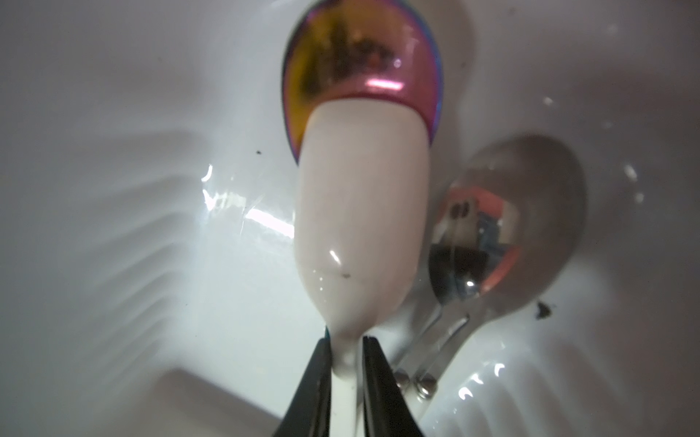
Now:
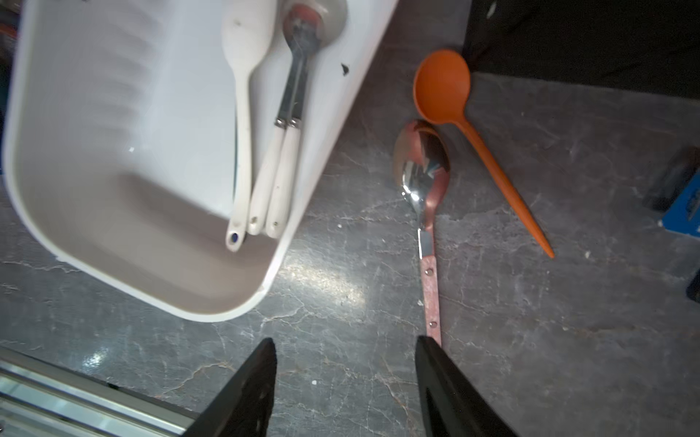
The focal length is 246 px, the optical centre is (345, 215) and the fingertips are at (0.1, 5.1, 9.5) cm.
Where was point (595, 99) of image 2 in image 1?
out of view
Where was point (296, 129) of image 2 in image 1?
[426, 400]
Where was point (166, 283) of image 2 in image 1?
out of view
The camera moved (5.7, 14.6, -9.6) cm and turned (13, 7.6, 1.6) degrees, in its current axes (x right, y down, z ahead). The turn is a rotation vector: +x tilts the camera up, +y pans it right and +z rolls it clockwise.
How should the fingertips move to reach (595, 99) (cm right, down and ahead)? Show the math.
Same point in image 1: out of view, so can't triangulate
Estimated depth ~ 18.0 cm
Right of the camera ~ 18.4 cm
Down from the camera ~ -7.9 cm
Offset = (right, down, depth) - fingertips = (18.4, -7.9, 18.0) - (0.1, 5.1, 9.5) = (18.3, -13.0, 8.5) cm
Between the fingers? no
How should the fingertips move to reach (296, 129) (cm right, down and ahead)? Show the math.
Same point in image 1: (426, 400)
Lens distortion: small
With the camera's turn undone = (426, 400) rotated by (-13, -7.6, -1.6) degrees = (412, 494)
Disparity in y = 494 - 129 = 365 px
Pixels from centre = 494 - 215 = 279 px
Depth = (focal length * move down - pixels from centre * move ahead) / disparity = (246 * 14.6 - 279 * (-9.6)) / 365 = (3591.6 - (-2678.4)) / 365 = 6270 / 365 = 17.2 cm
Right of the camera ~ -3.4 cm
Down from the camera ~ -5.6 cm
Offset = (right, down, depth) - fingertips = (-3.4, -5.6, 17.2) - (0.1, 5.1, 9.5) = (-3.5, -10.7, 7.7) cm
Between the fingers? no
